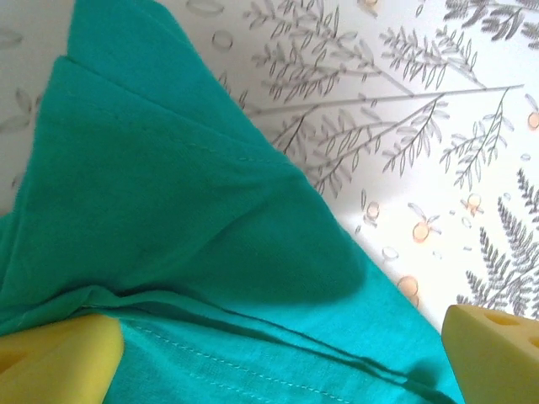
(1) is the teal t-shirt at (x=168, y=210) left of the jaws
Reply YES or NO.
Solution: YES
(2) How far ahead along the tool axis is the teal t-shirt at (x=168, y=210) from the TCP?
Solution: Approximately 0.6 inches.
